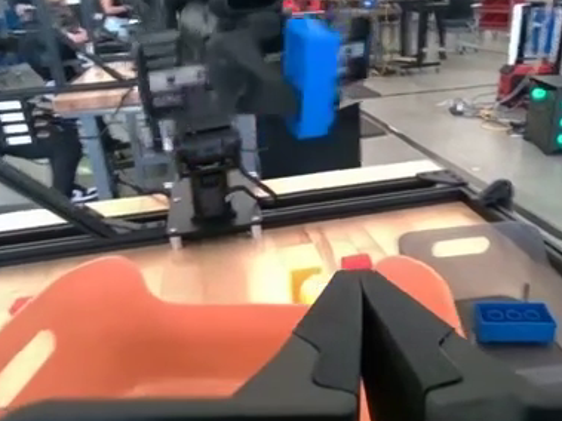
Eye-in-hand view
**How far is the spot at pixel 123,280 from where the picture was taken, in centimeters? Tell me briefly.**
The depth of the spot at pixel 123,280 is 37.5 centimeters.

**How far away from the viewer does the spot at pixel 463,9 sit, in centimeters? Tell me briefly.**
Relative to the camera, the spot at pixel 463,9 sits at a depth of 479.3 centimeters.

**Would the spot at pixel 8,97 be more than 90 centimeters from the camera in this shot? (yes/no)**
yes

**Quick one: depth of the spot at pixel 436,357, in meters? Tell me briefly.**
In this image, the depth of the spot at pixel 436,357 is roughly 0.065 meters.

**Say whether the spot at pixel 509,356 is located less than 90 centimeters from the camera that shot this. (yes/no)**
yes

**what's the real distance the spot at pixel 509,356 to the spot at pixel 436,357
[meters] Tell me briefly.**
The distance from the spot at pixel 509,356 to the spot at pixel 436,357 is 0.380 meters.

